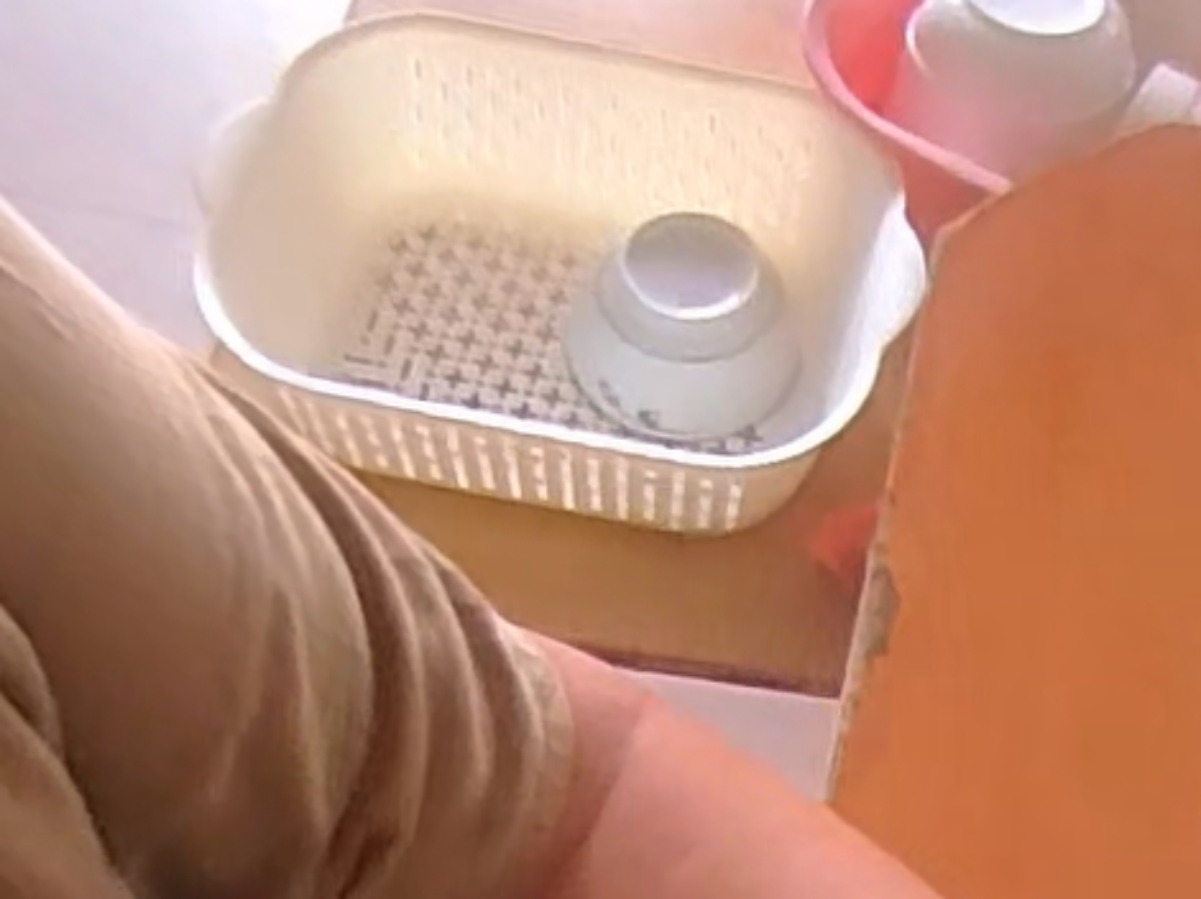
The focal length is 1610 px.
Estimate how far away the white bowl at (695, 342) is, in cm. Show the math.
Endpoints: (563, 337), (797, 337)
True size ≈ 10.8 cm
Size in pixels = 797 - 563 = 234 px
Depth = focal length * true size / size in pixels = 1610 * 10.8 / 234 = 74.3 cm
